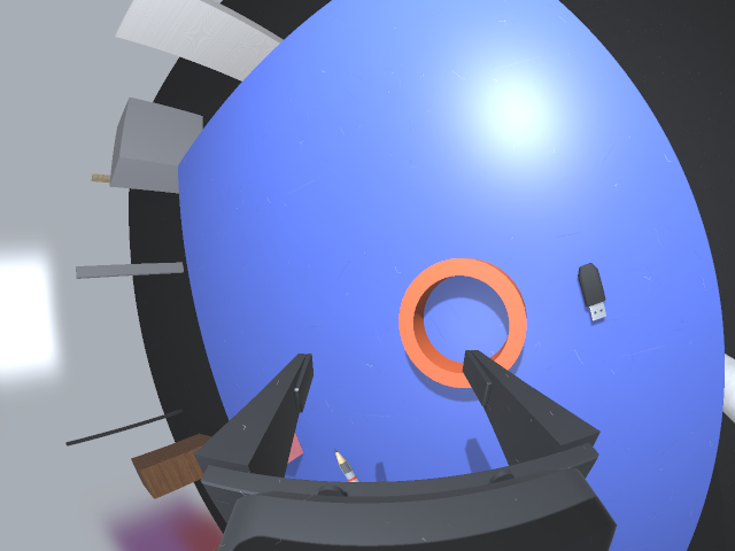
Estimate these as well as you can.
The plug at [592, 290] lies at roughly 17 centimeters from the camera.
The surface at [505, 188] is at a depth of 20 centimeters.
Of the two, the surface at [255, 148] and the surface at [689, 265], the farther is the surface at [255, 148].
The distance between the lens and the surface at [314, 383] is 32 centimeters.
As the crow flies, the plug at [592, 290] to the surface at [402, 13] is 34 centimeters.
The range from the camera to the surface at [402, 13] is 23 centimeters.
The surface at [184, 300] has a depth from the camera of 232 centimeters.
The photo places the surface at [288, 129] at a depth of 32 centimeters.
